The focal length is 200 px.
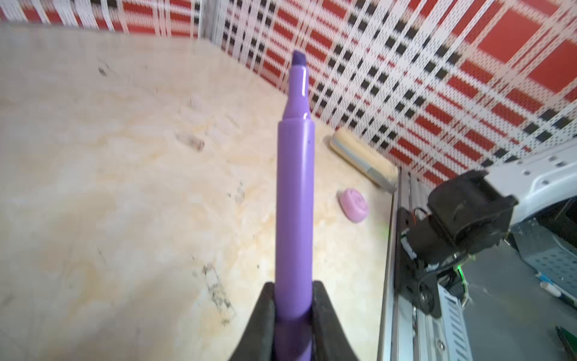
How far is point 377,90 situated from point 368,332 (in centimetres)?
52.9

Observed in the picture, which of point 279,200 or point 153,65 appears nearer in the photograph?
point 279,200

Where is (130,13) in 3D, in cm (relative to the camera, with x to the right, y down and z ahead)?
(-39.9, -38.1, 49.9)

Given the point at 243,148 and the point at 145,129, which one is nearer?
the point at 145,129

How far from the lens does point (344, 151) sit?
474 mm

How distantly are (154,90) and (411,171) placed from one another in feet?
2.174

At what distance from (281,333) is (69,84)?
0.421m

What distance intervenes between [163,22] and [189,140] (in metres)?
0.479

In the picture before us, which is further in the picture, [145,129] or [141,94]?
[141,94]

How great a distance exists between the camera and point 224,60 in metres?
0.596

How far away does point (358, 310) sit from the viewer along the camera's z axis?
0.794ft

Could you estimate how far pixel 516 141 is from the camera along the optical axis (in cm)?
47.7

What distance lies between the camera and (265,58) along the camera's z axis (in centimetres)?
65.3

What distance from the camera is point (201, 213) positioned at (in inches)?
9.52

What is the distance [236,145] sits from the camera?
1.161 feet

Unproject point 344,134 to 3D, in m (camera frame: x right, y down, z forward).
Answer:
(0.125, -0.096, 0.481)

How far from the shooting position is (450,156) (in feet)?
1.798

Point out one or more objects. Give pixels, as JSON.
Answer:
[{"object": "purple pen", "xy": [295, 203]}]
